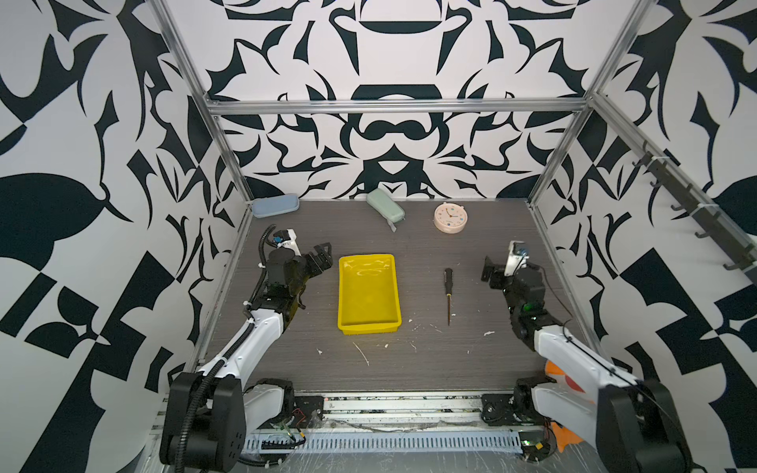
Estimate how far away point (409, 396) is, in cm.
78.6
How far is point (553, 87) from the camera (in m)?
0.923
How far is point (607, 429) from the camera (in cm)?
43.0
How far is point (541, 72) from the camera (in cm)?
89.1
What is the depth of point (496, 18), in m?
0.782
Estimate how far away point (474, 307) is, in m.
0.931
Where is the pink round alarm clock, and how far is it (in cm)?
(450, 218), 114.2 cm
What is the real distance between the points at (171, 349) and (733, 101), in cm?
136.7
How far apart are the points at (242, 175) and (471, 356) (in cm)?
103.4
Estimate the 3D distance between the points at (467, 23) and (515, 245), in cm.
60.2
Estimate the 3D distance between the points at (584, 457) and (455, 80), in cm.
103.7
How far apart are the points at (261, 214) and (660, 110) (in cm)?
126.5
